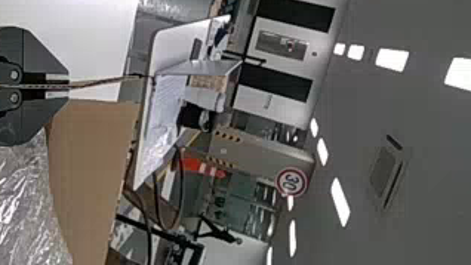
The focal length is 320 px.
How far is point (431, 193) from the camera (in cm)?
285.5
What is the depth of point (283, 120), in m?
10.797
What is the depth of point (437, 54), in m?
3.506
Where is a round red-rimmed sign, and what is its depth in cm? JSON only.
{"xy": [292, 179], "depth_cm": 480.4}
